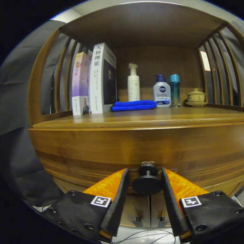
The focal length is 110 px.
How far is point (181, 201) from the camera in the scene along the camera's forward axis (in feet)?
0.174

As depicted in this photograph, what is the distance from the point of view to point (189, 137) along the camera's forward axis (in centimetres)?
12.6

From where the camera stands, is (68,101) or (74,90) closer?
(74,90)

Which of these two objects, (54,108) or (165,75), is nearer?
(54,108)

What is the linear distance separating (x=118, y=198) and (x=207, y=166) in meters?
0.150

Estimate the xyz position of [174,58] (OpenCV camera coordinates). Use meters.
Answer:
(0.216, -0.343, 0.390)

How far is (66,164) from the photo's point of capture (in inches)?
7.24

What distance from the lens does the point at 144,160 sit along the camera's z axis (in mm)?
145

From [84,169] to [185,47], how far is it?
656 millimetres

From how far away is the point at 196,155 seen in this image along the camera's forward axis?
0.127 meters

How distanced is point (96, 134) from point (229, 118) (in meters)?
0.209

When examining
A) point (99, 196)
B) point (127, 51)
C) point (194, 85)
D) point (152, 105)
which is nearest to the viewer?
point (99, 196)

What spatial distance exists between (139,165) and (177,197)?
0.087 metres

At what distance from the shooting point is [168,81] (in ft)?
1.370

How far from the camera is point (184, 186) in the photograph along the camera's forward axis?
0.079 metres

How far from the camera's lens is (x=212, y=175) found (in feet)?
0.408

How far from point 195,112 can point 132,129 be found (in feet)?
0.518

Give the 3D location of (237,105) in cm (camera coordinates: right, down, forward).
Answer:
(31.7, -6.4, 17.9)

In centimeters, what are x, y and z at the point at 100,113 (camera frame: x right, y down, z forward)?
(-6.0, -2.7, 29.8)

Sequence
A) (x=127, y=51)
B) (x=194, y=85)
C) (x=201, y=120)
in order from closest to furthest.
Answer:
(x=201, y=120), (x=194, y=85), (x=127, y=51)

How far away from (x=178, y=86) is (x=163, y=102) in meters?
0.091

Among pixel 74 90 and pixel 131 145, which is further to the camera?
pixel 74 90

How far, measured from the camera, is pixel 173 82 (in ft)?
1.085
